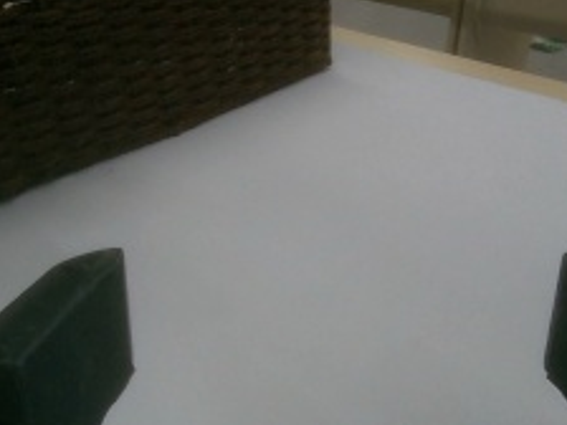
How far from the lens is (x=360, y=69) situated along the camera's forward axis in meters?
0.520

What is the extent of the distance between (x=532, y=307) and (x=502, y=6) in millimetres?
1611

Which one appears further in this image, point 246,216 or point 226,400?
point 246,216

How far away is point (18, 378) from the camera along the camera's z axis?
2.50 inches

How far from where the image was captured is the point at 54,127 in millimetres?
354

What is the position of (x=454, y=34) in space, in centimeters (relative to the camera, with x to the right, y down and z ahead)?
(53.8, -55.9, 175.1)

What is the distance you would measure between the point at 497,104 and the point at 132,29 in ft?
0.937

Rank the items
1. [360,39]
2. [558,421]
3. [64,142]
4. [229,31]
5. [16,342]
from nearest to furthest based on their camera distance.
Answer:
[16,342]
[558,421]
[64,142]
[229,31]
[360,39]

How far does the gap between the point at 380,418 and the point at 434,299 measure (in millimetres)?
75

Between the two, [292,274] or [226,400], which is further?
[292,274]

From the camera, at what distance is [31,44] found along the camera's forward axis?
328 millimetres

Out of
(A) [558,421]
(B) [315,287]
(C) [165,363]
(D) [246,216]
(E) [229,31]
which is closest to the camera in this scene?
(A) [558,421]

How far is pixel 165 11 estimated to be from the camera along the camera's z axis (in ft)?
1.247

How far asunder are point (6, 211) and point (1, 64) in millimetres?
88

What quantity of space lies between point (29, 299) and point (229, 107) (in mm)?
384

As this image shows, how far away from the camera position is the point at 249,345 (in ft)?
0.806

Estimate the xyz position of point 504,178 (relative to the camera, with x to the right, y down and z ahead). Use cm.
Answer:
(14.4, -2.2, 35.6)

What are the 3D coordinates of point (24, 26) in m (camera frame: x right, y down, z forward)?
(-0.149, -0.107, 0.322)

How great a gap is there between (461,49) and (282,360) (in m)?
1.734

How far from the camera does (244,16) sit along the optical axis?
16.91 inches

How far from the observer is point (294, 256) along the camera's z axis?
0.974 feet

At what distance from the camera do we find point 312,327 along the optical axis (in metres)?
0.253

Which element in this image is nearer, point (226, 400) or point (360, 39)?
point (226, 400)
